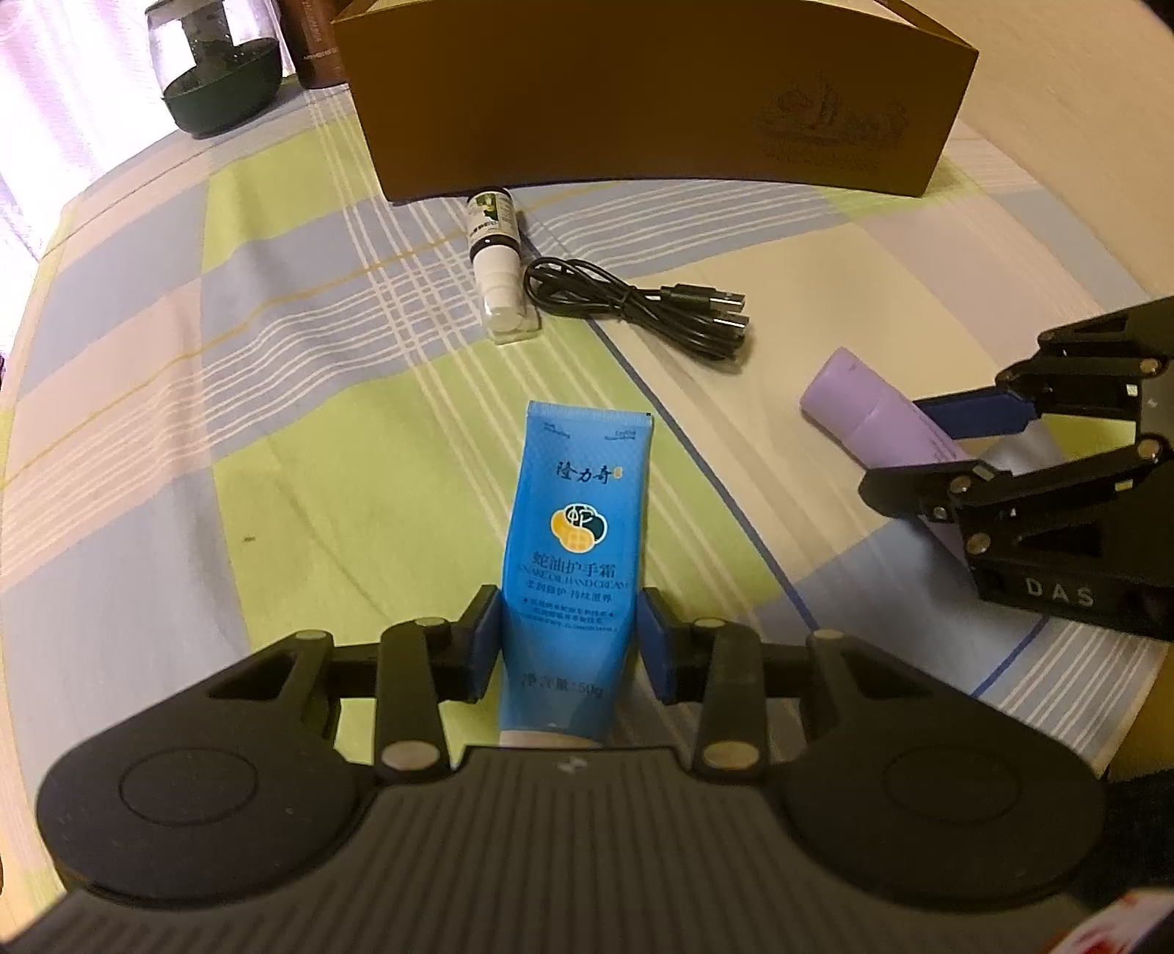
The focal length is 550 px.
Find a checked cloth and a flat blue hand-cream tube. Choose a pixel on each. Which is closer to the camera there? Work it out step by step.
Checked cloth: at (220, 410), depth ≈ 21.0 cm
Flat blue hand-cream tube: at (575, 542), depth ≈ 16.3 cm
Depths: 16.3 < 21.0
Closer to the camera: flat blue hand-cream tube
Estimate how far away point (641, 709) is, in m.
0.149
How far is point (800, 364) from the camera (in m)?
0.212
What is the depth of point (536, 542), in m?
0.162
